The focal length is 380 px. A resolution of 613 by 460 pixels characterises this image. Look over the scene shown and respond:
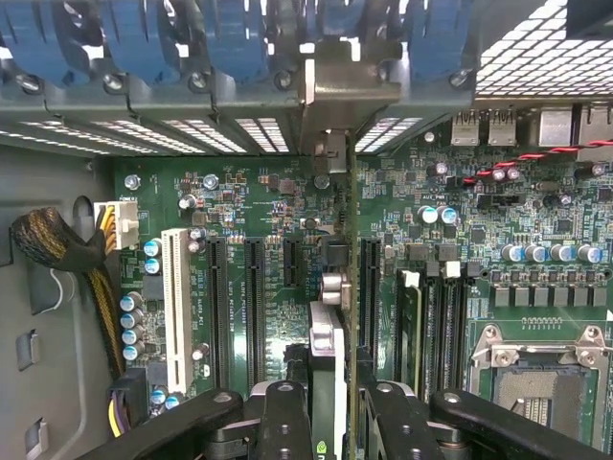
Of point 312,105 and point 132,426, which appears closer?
point 312,105

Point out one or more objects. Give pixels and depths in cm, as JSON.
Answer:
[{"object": "CPU socket", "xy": [542, 374], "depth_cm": 20.6}, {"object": "gpu", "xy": [328, 345], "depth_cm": 12.4}, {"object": "green motherboard", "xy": [277, 192], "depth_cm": 20.0}]

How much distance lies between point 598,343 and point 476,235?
9.3cm

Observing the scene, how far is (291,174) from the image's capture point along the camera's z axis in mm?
199

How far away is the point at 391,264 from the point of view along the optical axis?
0.665 ft

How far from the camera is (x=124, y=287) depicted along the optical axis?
0.205m

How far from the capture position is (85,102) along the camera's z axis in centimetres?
8.9

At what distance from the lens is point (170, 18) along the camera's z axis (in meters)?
0.079

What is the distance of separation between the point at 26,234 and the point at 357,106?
123mm

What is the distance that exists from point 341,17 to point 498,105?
4.66 inches

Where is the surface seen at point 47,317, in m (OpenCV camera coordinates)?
(-0.110, 0.035, 0.160)

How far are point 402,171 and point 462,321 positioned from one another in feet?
0.285

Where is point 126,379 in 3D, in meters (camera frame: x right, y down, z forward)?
(-0.095, 0.077, 0.200)

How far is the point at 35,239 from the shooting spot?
0.133 metres

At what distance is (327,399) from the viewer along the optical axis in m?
0.120

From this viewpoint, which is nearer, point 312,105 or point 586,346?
point 312,105

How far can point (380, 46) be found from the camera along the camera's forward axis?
8.5cm

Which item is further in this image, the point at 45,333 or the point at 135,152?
the point at 135,152
